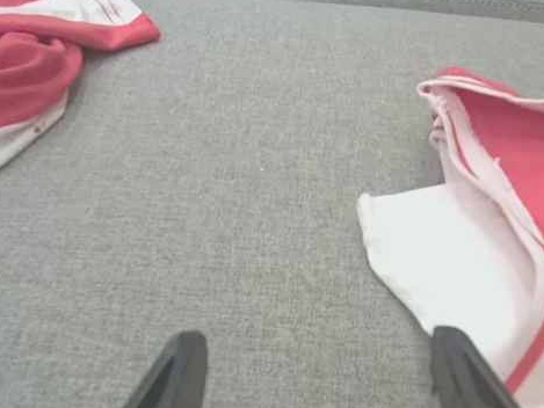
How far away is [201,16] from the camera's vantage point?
36.2 centimetres

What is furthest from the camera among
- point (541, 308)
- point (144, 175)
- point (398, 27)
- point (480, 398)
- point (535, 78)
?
point (398, 27)

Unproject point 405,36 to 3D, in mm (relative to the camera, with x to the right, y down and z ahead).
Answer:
(79, -97, 346)

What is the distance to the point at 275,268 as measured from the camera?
18.5 centimetres

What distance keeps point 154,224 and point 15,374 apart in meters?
0.068

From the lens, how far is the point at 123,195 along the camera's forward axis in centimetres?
21.3

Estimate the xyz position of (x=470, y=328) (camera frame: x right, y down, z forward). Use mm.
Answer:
(56, 35, 155)

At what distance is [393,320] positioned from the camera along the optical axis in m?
0.169

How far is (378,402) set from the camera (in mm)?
148

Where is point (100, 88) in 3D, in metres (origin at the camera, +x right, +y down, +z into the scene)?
(-0.078, -0.052, 0.278)

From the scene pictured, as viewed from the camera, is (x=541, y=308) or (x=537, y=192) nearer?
(x=541, y=308)

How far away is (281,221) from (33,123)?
0.113 meters

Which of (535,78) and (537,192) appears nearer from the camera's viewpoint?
(537,192)

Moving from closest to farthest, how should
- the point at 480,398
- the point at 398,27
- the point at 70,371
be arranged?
the point at 480,398 → the point at 70,371 → the point at 398,27

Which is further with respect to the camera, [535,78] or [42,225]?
[535,78]

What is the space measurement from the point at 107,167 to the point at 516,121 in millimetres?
153

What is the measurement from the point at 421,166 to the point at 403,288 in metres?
0.070

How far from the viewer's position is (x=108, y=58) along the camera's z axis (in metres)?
0.305

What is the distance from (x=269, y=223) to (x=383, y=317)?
0.180ft

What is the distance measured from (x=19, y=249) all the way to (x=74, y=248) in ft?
0.060

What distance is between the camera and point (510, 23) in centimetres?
38.0

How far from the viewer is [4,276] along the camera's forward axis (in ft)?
0.602

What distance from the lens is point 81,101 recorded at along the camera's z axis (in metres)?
0.269
